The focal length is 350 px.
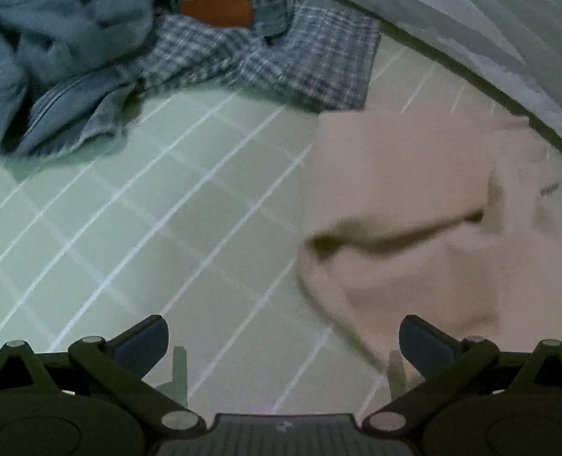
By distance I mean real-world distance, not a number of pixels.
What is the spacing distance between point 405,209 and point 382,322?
78 mm

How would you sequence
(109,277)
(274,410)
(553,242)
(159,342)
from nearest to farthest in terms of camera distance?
(159,342) → (274,410) → (109,277) → (553,242)

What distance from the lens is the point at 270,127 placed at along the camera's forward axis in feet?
0.80

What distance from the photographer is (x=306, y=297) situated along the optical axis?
18.8cm

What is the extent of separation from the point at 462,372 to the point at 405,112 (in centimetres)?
24.2

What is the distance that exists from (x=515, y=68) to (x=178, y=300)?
0.36 metres

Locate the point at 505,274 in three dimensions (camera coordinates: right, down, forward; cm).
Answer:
(15.4, 3.2, 20.4)

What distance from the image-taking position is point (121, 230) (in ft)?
0.64

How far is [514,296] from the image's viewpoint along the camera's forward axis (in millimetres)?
197

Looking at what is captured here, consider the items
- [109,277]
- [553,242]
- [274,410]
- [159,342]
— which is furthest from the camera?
[553,242]

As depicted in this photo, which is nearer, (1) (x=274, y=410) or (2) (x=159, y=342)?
(2) (x=159, y=342)

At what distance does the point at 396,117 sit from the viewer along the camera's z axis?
0.862 ft

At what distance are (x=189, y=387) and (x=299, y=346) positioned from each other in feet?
0.20

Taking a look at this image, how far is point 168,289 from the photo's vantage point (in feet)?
0.60

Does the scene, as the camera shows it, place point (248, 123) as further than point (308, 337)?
Yes

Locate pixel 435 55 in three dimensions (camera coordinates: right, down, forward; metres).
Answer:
(0.167, -0.188, 0.321)

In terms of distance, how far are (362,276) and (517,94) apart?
0.27m

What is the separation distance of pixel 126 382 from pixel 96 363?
0.045 ft

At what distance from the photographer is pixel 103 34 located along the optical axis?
0.19 meters

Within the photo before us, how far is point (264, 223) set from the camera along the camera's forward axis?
0.21m

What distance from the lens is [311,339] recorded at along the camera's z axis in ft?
0.58

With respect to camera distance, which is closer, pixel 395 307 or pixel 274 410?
pixel 274 410

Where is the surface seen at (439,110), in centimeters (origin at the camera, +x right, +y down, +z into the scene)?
(14.0, -10.4, 27.5)
